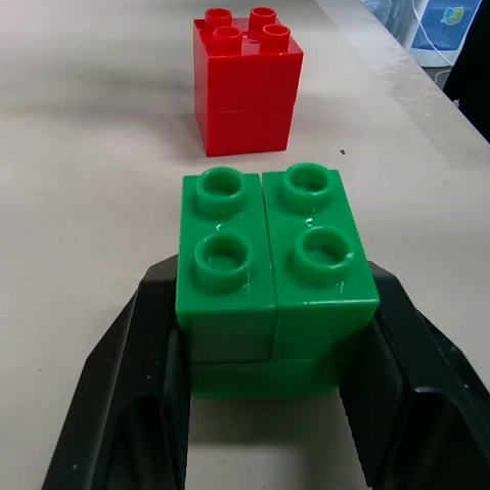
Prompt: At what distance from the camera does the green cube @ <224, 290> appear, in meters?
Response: Roughly 0.066 meters from the viewpoint.

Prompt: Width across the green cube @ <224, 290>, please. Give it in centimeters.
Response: Roughly 1.6 centimeters.

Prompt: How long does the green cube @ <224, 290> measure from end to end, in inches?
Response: I'd put the green cube @ <224, 290> at 1.5 inches.

